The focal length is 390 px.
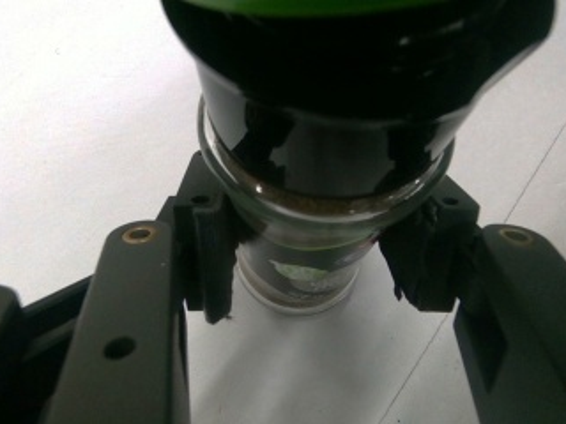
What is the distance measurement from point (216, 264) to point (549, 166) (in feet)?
0.490

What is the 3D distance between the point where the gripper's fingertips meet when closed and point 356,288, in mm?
43

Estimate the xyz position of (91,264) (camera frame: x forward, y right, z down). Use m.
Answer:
(0.132, -0.067, 0.018)

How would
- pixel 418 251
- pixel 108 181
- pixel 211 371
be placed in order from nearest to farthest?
pixel 418 251
pixel 211 371
pixel 108 181

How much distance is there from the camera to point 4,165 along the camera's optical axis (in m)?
0.148

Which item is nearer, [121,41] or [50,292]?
[50,292]

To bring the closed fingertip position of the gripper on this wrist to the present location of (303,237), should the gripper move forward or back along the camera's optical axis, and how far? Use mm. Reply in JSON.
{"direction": "back", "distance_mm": 50}

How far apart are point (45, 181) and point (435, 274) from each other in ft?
0.471

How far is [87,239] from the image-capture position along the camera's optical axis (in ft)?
0.446

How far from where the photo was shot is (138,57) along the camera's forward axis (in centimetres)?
17.2

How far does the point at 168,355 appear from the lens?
35 mm

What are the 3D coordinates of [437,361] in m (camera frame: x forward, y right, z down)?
(0.121, 0.049, 0.047)

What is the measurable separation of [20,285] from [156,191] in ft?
0.180

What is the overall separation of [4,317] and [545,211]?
0.165 m

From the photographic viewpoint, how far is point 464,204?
0.066 metres

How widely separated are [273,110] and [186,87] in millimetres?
145

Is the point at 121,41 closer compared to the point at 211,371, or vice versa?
the point at 211,371

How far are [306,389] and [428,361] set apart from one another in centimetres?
4.0

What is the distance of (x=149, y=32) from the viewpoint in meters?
0.179

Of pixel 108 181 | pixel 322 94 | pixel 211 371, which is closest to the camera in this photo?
pixel 322 94

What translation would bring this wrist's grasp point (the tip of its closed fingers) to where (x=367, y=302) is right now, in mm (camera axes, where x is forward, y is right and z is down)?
(21, 24, 35)

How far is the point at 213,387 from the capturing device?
0.117 m

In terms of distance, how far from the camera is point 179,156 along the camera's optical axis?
15.1cm

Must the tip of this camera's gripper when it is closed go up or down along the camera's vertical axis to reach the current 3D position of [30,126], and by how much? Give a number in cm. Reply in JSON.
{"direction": "up", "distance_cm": 3.1}

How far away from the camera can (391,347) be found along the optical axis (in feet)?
0.403

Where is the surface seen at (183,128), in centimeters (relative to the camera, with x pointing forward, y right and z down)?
(15.7, -4.1, -3.4)

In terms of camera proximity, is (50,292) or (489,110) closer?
(50,292)
